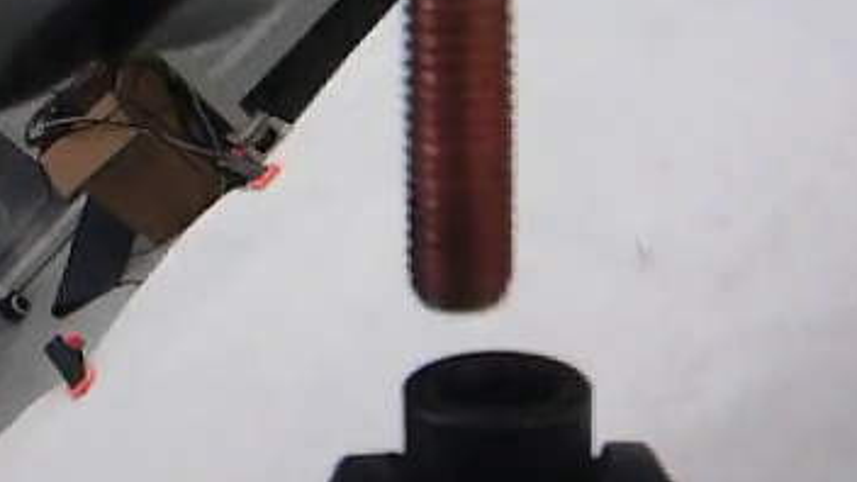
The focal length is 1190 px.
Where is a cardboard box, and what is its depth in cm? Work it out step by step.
Position in the image: (115, 154)
Edges: (63, 194), (183, 129)
Span in the image = √((183 − 63)² + (194 − 129)²) = 136 px
Actual span ≈ 25.3 cm
Depth = focal length × actual span / span in the image = 1190 × 25.3 / 136 = 221.4 cm
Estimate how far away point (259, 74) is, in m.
2.452
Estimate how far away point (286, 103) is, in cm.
254.2
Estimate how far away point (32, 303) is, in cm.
262.6
